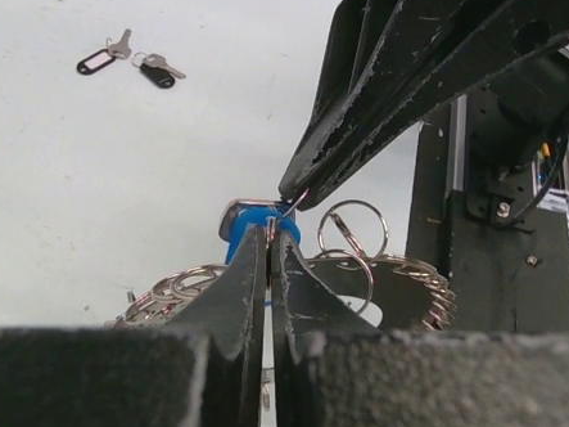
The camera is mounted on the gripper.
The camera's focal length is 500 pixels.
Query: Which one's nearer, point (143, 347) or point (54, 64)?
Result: point (143, 347)
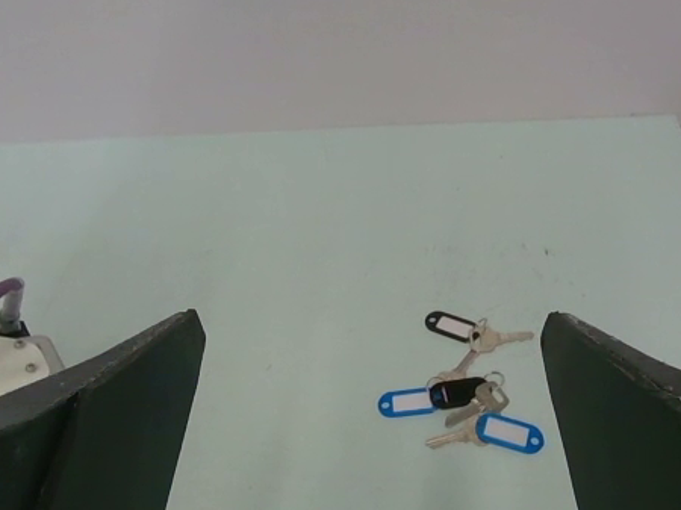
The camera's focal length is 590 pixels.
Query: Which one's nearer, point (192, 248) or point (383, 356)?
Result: point (383, 356)
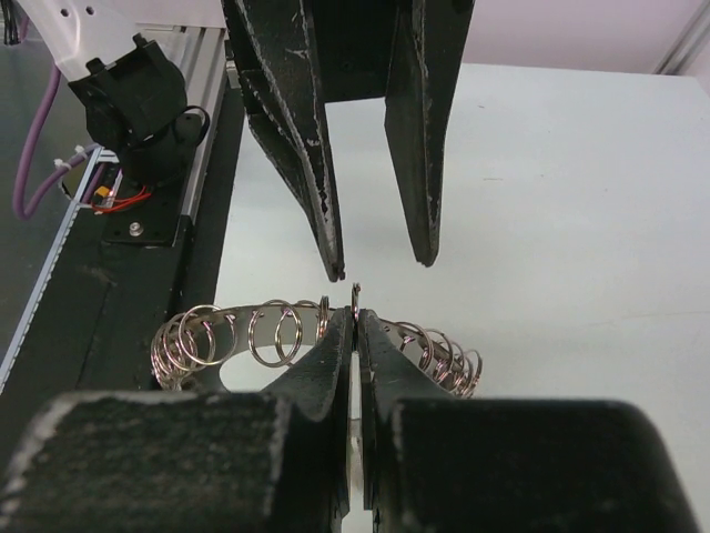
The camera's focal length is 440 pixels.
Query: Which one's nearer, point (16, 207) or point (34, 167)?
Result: point (16, 207)
